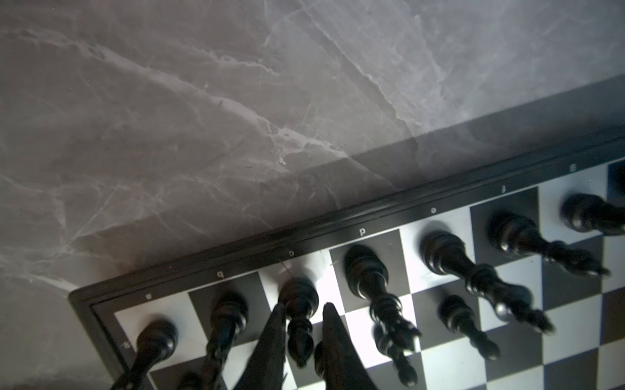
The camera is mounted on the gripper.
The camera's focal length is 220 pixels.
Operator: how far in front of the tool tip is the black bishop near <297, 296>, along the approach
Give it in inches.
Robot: Still 0.3 in.
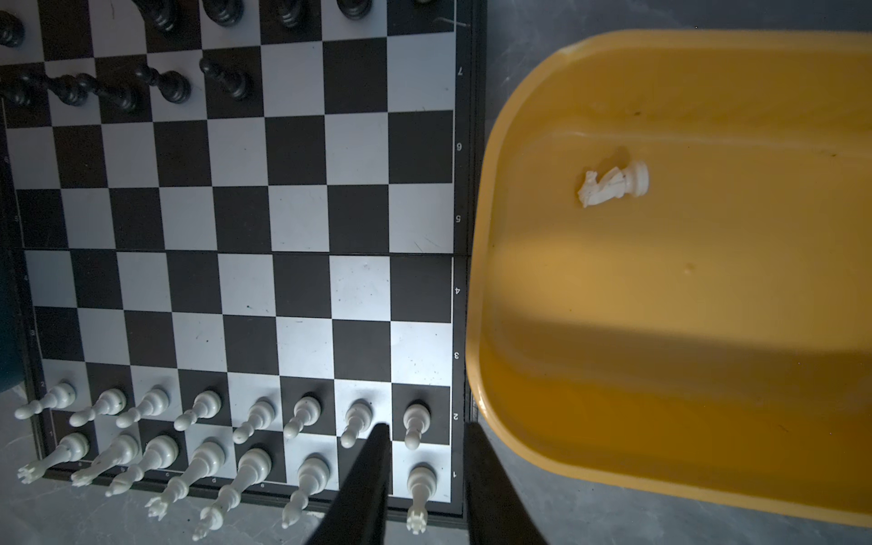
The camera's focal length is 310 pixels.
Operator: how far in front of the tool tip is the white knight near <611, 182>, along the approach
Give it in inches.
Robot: Still 3.9 in.
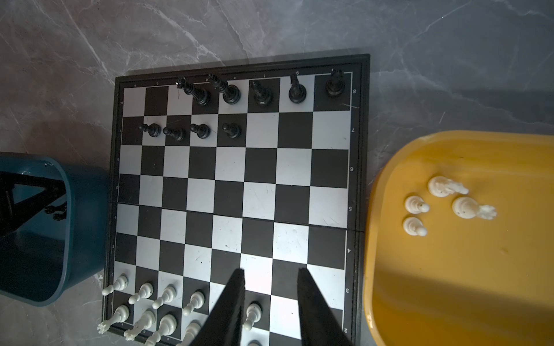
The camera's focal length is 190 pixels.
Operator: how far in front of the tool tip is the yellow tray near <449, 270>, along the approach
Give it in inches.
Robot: Still 2.2 in.
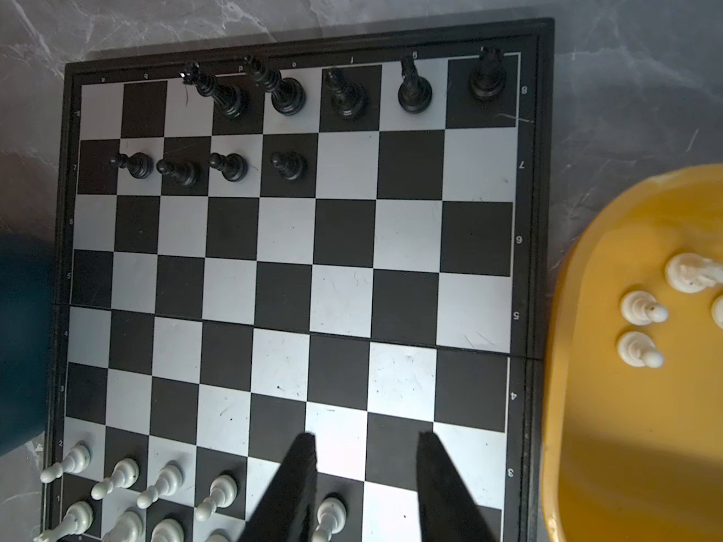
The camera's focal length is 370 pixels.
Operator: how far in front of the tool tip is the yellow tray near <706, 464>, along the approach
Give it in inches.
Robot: Still 2.0 in.
